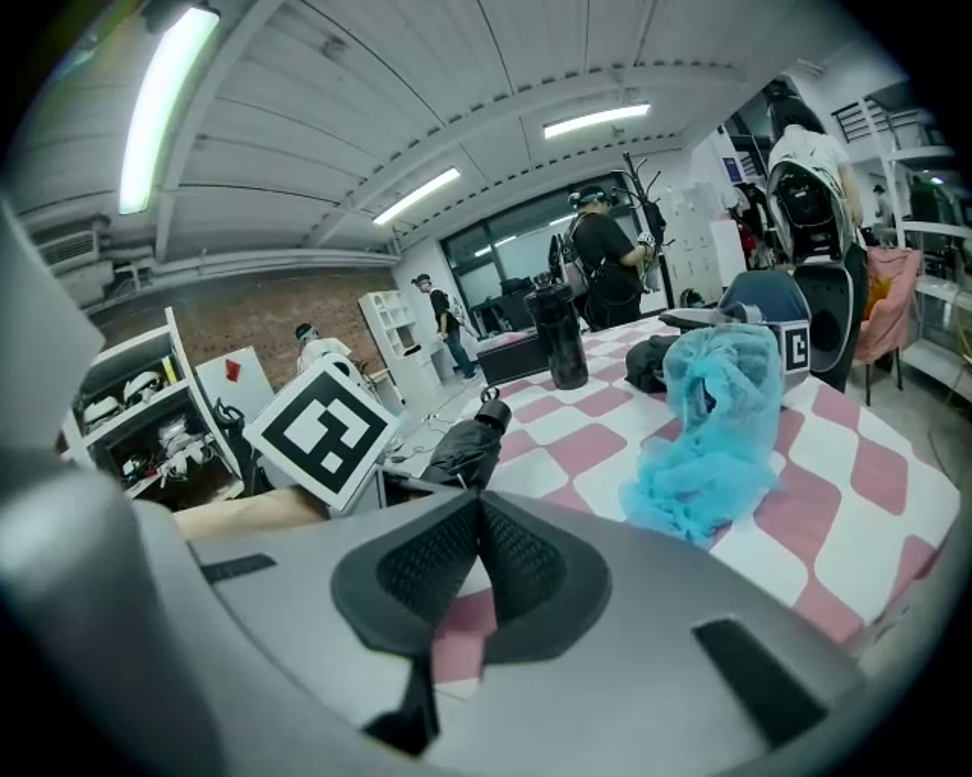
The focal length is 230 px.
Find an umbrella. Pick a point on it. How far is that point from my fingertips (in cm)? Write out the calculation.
Where the fingertips would meet: pixel (469, 490), depth ~ 10.7 cm
Umbrella: pixel (457, 451), depth ~ 20.7 cm
Forward = object depth - fingertip depth = 20.7 - 10.7 = 10.0 cm
Right of the fingertips ~ -1.7 cm
Down from the fingertips ~ 1.1 cm
Distance = sqrt(forward**2 + right**2 + down**2) = sqrt(10.0**2 + (-1.7)**2 + 1.1**2) = 10.2 cm
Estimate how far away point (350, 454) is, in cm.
11.2
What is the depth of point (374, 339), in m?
3.59
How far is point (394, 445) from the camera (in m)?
2.26
